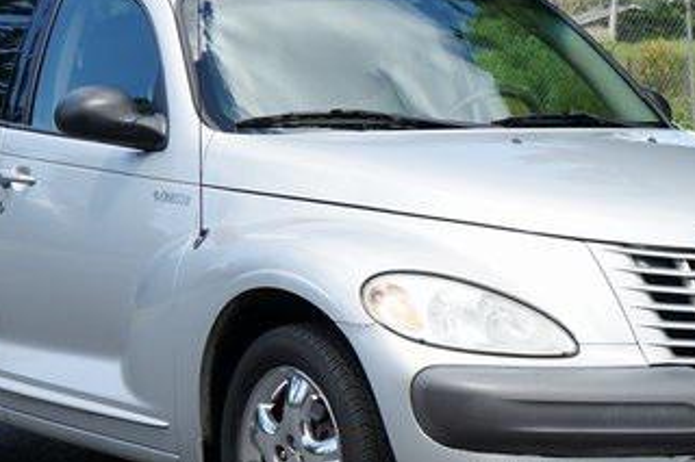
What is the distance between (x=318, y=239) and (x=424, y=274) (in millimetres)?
396

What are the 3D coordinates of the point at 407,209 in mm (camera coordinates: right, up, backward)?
(160, 58, -6198)

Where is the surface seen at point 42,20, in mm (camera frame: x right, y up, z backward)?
(-1025, 708, -7817)

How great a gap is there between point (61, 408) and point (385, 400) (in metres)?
1.68

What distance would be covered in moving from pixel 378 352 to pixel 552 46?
7.18 feet

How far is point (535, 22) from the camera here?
25.8 feet

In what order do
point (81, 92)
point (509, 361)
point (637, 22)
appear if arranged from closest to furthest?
point (509, 361)
point (81, 92)
point (637, 22)

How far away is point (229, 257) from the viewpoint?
21.3 feet

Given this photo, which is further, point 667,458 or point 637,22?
point 637,22

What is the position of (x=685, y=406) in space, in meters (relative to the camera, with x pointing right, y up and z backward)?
(0.84, -0.44, -5.78)

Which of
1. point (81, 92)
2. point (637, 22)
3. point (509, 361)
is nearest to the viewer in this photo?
point (509, 361)

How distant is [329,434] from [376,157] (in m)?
0.81

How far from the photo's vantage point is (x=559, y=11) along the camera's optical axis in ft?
26.7

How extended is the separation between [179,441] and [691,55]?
2151 centimetres

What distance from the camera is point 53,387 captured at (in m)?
7.29

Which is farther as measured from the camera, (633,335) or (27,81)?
(27,81)

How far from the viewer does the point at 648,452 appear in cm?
581

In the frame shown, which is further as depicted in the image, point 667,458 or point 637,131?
point 637,131

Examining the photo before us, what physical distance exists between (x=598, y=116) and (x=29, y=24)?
196 cm

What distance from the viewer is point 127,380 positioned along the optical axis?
6.95 metres

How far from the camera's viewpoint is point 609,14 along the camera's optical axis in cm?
7213

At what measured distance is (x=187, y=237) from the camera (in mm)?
6742

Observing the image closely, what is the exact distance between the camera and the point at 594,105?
7.55m
